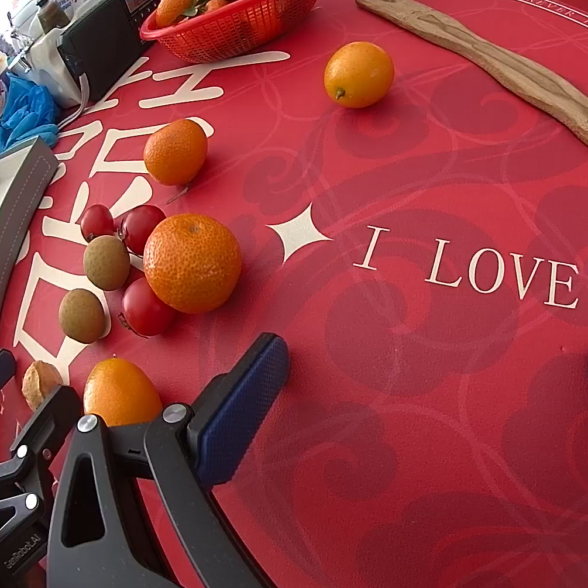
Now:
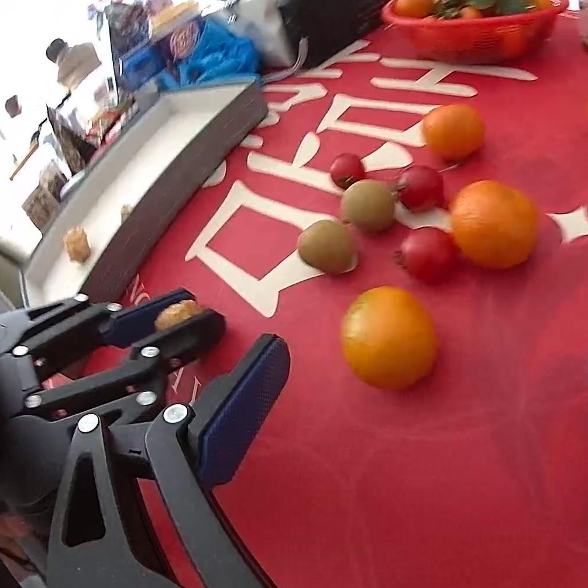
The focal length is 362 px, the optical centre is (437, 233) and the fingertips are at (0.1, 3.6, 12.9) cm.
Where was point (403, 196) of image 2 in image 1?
[128, 244]
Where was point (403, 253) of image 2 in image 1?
[124, 312]
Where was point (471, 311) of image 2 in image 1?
[196, 363]
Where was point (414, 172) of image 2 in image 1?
[133, 216]
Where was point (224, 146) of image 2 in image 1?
[25, 215]
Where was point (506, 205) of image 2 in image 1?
[184, 244]
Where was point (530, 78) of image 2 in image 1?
[284, 57]
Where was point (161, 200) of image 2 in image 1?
out of view
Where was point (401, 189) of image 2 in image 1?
[125, 237]
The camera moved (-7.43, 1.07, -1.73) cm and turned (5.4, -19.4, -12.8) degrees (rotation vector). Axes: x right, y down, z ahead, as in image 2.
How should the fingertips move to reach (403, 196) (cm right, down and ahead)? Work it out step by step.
In image 1: (128, 244)
Lens distortion: too large to triangulate
Depth ≈ 17.4 cm
Right of the camera = (x − centre x) × depth / focal length = (403 − 437) × 17.4 / 362 = -1.6 cm
Down from the camera = (y − centre y) × depth / focal length = (196 − 233) × 17.4 / 362 = -1.8 cm
From the fingertips = (right, down, depth) − fingertips = (-1.6, -1.8, 17.4) − (0.1, 3.6, 12.9) = (-1.7, -5.4, 4.5) cm
Would closing now pinch that exact spot? no
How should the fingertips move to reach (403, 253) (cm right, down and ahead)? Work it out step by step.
In image 1: (124, 312)
Lens distortion: too large to triangulate
Depth ≈ 15.0 cm
Right of the camera = (x − centre x) × depth / focal length = (403 − 437) × 15.0 / 362 = -1.4 cm
Down from the camera = (y − centre y) × depth / focal length = (253 − 233) × 15.0 / 362 = 0.8 cm
From the fingertips = (right, down, depth) − fingertips = (-1.4, 0.8, 15.0) − (0.1, 3.6, 12.9) = (-1.5, -2.8, 2.1) cm
Would closing now pinch that exact spot? no
